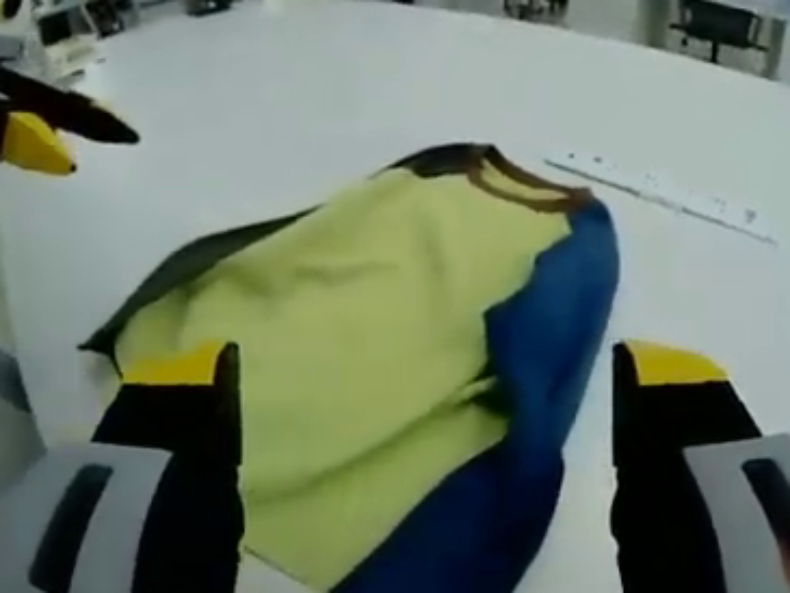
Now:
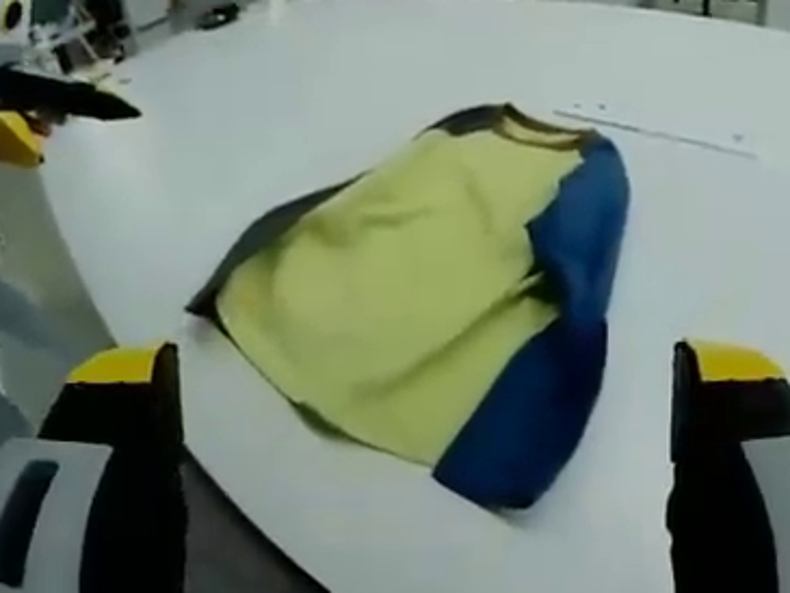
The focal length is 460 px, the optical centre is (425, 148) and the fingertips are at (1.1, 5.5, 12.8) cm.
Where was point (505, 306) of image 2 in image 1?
[444, 413]
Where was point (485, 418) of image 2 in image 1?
[400, 549]
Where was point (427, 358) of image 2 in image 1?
[342, 461]
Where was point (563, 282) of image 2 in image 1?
[518, 396]
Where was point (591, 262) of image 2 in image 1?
[557, 374]
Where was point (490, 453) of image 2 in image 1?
out of view
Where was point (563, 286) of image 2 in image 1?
[517, 401]
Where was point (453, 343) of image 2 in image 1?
[375, 448]
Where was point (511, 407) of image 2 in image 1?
[431, 545]
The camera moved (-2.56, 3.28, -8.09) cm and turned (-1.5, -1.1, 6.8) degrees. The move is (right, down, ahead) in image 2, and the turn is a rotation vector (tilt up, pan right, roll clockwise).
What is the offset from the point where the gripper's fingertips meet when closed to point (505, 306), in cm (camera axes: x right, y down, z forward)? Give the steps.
Same point in image 1: (444, 413)
Lens distortion: too large to triangulate
Estimated depth ≈ 33.9 cm
Right of the camera ≈ 6.2 cm
Down from the camera ≈ 12.3 cm
Offset = (right, down, depth) - fingertips = (6.2, 12.3, 33.9) - (1.1, 5.5, 12.8) = (5.1, 6.8, 21.1) cm
If I closed now, would that point be between the fingertips? no
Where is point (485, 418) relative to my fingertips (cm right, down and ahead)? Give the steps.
Same point in image 1: (400, 549)
Lens distortion: too large to triangulate
Estimated depth ≈ 25.9 cm
Right of the camera ≈ 3.9 cm
Down from the camera ≈ 17.5 cm
Offset = (right, down, depth) - fingertips = (3.9, 17.5, 25.9) - (1.1, 5.5, 12.8) = (2.8, 12.0, 13.1) cm
If I closed now, would that point be between the fingertips? no
